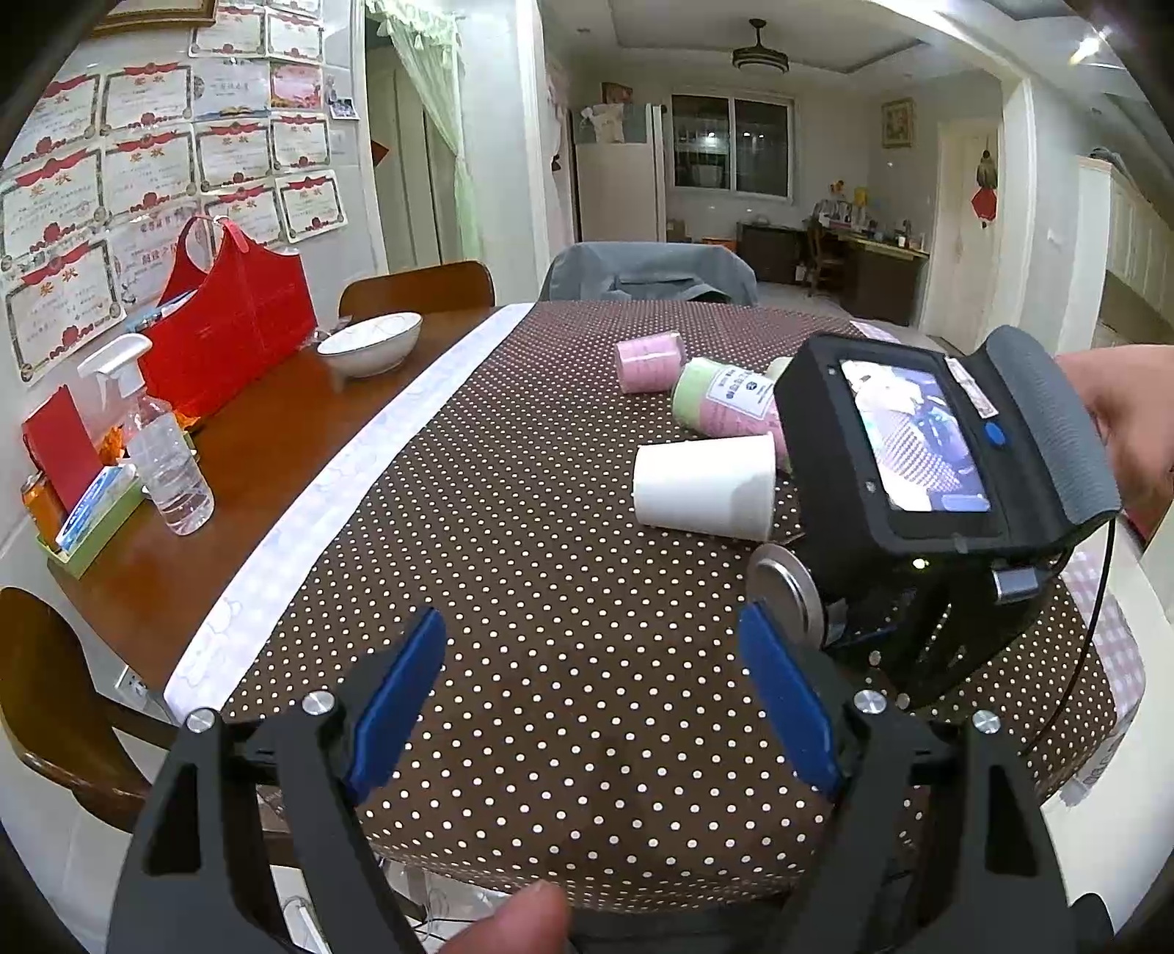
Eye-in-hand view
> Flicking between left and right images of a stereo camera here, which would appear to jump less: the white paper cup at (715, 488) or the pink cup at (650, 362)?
The pink cup.
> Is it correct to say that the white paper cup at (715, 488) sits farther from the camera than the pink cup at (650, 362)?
No.
